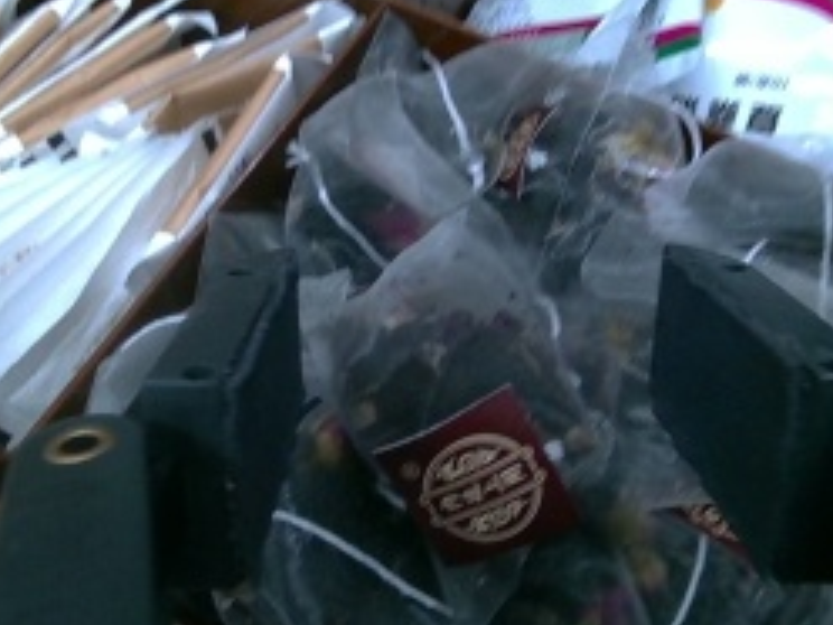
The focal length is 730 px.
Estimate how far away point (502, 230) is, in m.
0.135
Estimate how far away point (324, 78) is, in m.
0.153
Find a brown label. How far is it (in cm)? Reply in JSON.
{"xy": [471, 475], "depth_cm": 11.0}
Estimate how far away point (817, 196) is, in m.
0.138
